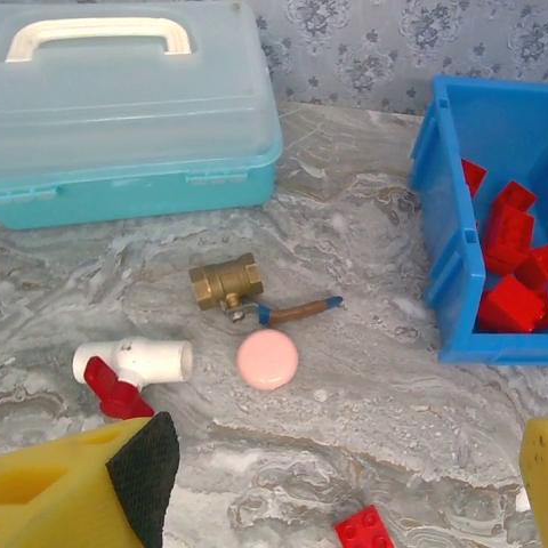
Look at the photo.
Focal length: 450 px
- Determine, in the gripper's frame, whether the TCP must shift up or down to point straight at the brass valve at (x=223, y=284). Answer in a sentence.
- For pointing at the brass valve at (x=223, y=284), the required vertical shift in gripper coordinates is down.
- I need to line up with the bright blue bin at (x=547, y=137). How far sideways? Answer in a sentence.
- To be in line with the bright blue bin at (x=547, y=137), the fingertips should slide 20 cm to the right.
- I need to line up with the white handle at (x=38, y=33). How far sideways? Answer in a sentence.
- To be in line with the white handle at (x=38, y=33), the fingertips should slide 24 cm to the left.
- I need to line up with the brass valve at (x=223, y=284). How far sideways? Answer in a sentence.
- To be in line with the brass valve at (x=223, y=284), the fingertips should slide 10 cm to the left.
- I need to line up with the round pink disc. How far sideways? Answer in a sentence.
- To be in line with the round pink disc, the fingertips should slide 6 cm to the left.
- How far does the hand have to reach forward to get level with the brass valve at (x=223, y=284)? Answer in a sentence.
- To be level with the brass valve at (x=223, y=284), the gripper must still advance 26 cm.
